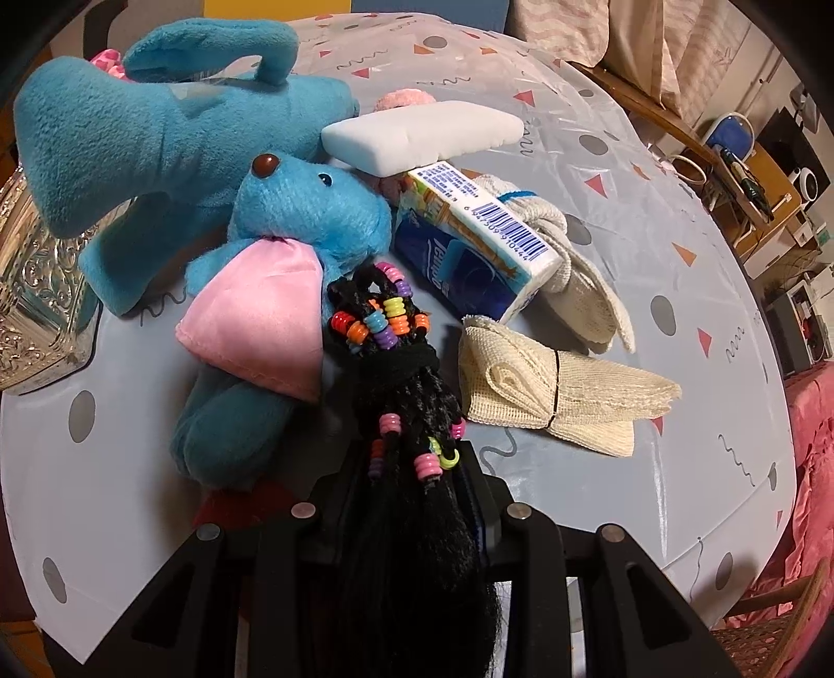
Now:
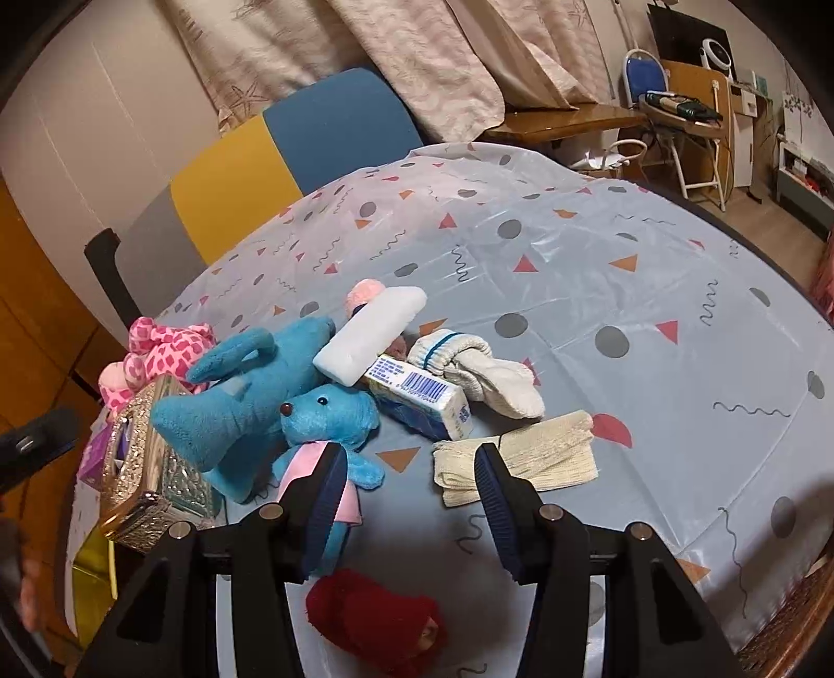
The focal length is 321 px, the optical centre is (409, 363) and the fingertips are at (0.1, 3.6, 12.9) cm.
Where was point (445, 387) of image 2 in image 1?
[544, 248]
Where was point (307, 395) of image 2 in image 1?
[303, 162]
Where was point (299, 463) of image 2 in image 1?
[242, 270]
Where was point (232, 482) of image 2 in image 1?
[114, 280]
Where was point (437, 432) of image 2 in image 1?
[482, 302]
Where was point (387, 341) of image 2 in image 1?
[457, 149]
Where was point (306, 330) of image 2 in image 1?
[332, 89]
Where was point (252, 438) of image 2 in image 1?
[173, 206]
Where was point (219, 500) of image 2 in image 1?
[92, 306]
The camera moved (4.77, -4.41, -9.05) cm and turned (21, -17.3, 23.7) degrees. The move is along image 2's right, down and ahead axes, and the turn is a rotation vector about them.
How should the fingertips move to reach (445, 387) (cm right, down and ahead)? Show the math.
In image 1: (544, 248)
Lens distortion: noticeable, but triangulation still works here
Without the rotation = (544, 248) rotated by (-21, 17.3, -23.7) degrees = (613, 292)
Parallax in x = 613 − 445 = 168 px
Pixels from centre = 613 − 409 = 204 px
Depth = (focal length × move right − pixels from centre × move ahead) ÷ parallax = (321 × 4.77 − 204 × (-9.05)) ÷ 168 = (1531.17 − (-1846.2)) ÷ 168 = 3377.37 ÷ 168 = 20.1 cm
Right of the camera = (x − centre x) × depth ÷ focal length = (445 − 409) × 20.1 ÷ 321 = 2.3 cm
Down from the camera = (y − centre y) × depth ÷ focal length = (387 − 363) × 20.1 ÷ 321 = 1.5 cm
From the fingertips = (right, down, depth) − fingertips = (2.3, 1.5, 20.1) − (0.1, 3.6, 12.9) = (2.2, -2.1, 7.2) cm
Would closing now pinch that exact spot? no
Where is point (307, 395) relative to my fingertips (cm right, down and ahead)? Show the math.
In image 1: (303, 162)
Lens distortion: too large to triangulate
Depth ≈ 22.3 cm
Right of the camera ≈ -7.4 cm
Down from the camera ≈ 2.3 cm
From the fingertips = (right, down, depth) − fingertips = (-7.4, 2.3, 22.3) − (0.1, 3.6, 12.9) = (-7.5, -1.3, 9.4) cm
Would closing now pinch that exact spot? no
